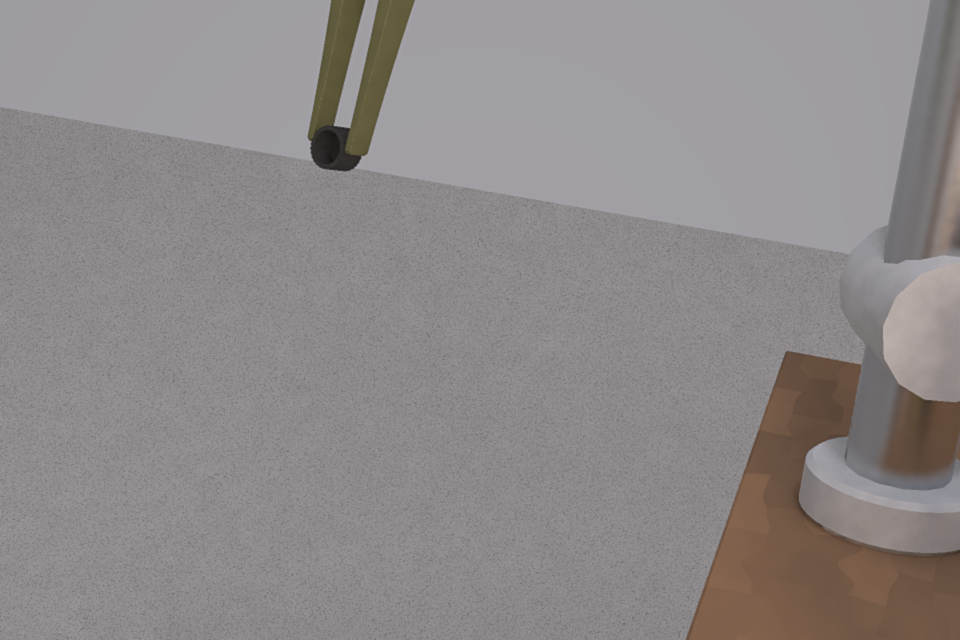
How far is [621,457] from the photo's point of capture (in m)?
3.48

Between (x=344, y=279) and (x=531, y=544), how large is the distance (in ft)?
4.79

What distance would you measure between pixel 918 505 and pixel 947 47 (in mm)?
276

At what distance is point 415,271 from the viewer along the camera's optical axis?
4509 millimetres

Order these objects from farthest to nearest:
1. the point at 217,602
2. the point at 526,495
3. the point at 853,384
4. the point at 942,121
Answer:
the point at 526,495, the point at 217,602, the point at 853,384, the point at 942,121

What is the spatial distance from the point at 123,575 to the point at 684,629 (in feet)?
2.88

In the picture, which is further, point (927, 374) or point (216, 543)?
point (216, 543)

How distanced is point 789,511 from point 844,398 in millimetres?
242

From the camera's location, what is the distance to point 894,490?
43.92 inches

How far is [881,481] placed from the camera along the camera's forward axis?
1.12 m

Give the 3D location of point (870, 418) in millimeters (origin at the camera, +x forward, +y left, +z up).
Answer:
(1121, -243, -61)

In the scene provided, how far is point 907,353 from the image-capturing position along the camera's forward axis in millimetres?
1074

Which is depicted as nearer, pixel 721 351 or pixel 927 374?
pixel 927 374

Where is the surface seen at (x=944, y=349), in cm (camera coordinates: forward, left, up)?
(107.6, -27.7, -1.8)

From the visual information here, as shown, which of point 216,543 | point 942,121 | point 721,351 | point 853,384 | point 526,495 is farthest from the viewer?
point 721,351

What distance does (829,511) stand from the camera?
1.12 metres

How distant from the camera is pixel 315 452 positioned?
333.9 cm

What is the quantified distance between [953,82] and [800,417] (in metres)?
0.35

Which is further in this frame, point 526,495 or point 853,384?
point 526,495

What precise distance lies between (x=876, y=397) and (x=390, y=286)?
328.6cm

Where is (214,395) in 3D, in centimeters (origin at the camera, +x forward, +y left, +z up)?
(355.6, 52.3, -14.9)

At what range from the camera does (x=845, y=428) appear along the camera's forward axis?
1313mm

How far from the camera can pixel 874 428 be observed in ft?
3.67
